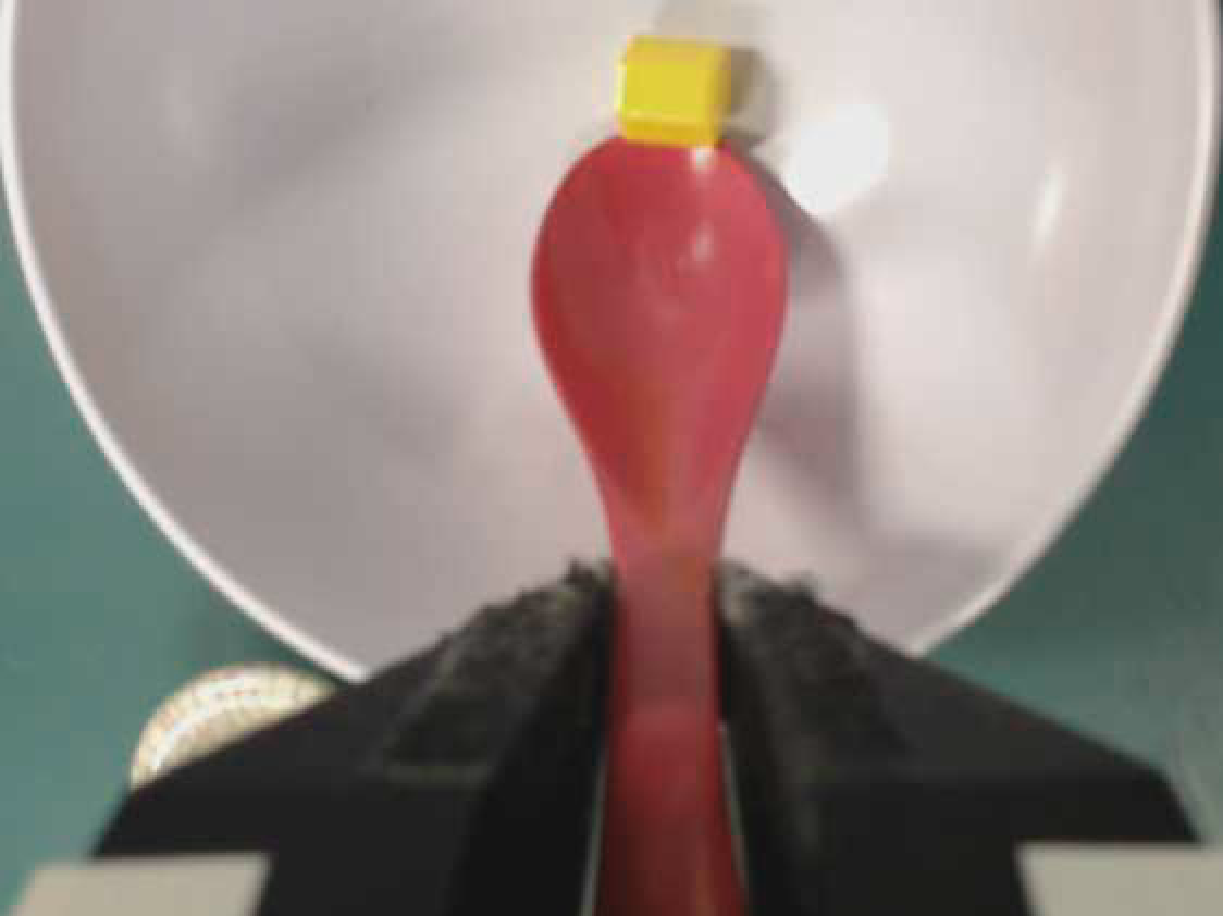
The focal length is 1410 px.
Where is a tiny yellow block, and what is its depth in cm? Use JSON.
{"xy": [675, 81], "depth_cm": 20.6}
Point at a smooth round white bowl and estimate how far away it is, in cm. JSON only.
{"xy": [277, 201], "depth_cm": 22.0}
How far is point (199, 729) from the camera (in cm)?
25.7
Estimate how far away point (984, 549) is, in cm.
18.0
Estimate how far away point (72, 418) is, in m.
0.278
